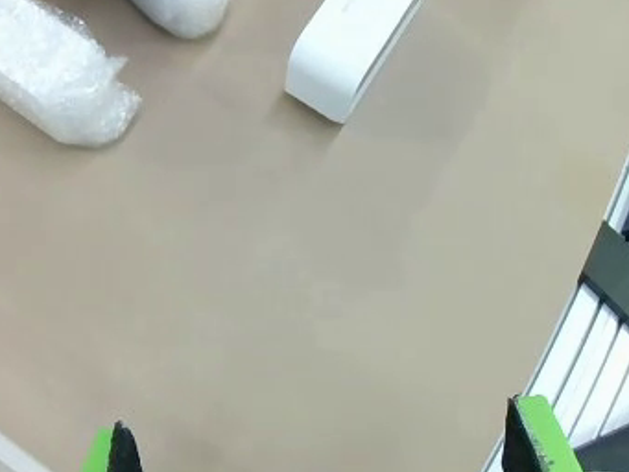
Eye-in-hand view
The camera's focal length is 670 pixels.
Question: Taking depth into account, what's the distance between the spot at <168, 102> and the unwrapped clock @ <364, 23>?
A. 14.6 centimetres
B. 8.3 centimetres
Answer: A.

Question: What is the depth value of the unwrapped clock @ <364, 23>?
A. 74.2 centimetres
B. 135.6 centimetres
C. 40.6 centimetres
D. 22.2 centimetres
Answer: C.

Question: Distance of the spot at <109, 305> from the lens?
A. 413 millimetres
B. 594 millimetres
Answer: A.

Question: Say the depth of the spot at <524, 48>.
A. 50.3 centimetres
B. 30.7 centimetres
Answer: A.

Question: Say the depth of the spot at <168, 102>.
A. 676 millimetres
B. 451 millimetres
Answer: B.

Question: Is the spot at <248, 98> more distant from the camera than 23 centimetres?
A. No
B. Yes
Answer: B.

